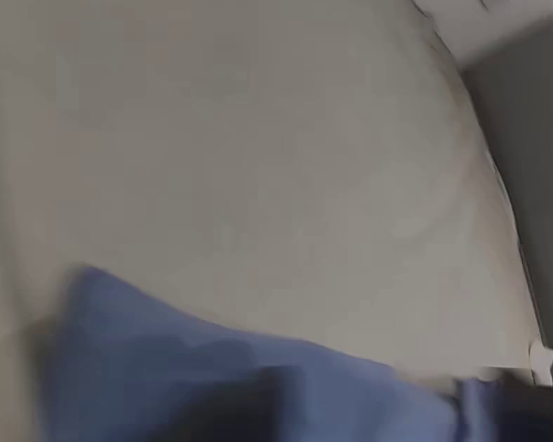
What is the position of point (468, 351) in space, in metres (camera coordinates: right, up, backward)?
(0.251, -0.183, -0.480)

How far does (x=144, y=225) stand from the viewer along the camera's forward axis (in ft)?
0.722

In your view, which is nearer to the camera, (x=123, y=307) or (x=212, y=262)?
(x=123, y=307)

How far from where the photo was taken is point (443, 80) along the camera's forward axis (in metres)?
1.018

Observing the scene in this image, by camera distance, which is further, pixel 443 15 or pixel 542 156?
pixel 443 15

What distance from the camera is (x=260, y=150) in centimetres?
31.9

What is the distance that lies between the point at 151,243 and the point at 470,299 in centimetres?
50.3

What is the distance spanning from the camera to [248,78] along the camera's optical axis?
341 mm

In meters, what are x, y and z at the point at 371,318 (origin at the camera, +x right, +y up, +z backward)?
(0.082, -0.088, -0.345)

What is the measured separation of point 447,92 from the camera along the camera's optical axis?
1.014 metres

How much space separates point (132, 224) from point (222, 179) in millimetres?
83

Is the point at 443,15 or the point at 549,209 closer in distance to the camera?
the point at 549,209

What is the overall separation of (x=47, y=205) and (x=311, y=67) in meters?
0.341

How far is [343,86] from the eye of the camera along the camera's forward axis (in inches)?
19.09

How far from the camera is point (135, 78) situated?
24.8 cm

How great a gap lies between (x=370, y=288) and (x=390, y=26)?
678mm

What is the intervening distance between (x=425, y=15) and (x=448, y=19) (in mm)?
89

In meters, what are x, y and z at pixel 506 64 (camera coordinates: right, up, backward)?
(0.813, 0.585, -1.209)

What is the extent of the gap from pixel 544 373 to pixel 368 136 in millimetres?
660

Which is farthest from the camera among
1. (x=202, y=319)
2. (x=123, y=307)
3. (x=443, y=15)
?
(x=443, y=15)

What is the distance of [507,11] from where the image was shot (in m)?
1.152

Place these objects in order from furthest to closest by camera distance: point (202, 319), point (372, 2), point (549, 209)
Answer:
1. point (549, 209)
2. point (372, 2)
3. point (202, 319)

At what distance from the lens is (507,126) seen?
1110mm
